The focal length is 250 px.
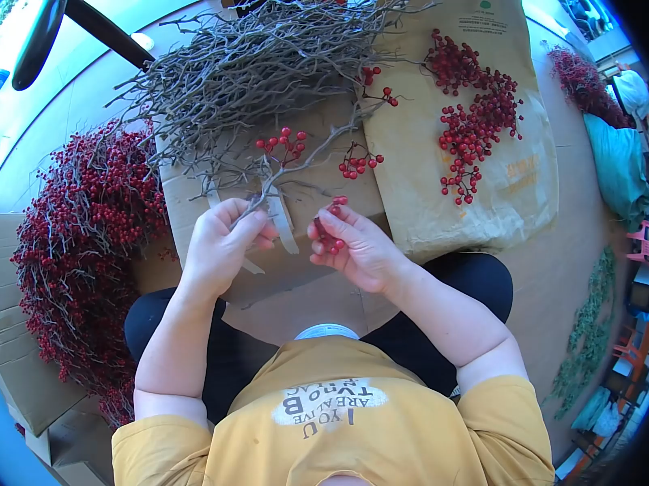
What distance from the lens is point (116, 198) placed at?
1.583 ft

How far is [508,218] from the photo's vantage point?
40.4 centimetres

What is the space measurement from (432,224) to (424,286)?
4.57 inches

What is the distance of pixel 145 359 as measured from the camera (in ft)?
0.772

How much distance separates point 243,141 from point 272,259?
271 mm

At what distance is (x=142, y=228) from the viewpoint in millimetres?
578

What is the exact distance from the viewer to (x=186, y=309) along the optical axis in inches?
8.83

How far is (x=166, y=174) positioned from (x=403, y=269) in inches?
14.70

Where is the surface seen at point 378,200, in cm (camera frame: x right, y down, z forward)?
(8.1, -6.2, 36.0)

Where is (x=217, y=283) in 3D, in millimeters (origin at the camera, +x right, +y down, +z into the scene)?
(-108, 42, 236)

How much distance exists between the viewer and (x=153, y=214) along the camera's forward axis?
0.565 metres

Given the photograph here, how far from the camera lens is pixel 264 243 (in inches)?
11.20

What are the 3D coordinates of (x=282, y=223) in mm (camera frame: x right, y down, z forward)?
(-59, -28, 347)

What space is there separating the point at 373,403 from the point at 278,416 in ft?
0.342

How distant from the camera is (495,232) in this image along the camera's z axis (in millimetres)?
390

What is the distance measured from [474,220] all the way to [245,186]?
379mm

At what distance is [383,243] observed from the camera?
285 mm

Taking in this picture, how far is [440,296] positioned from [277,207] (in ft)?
0.824
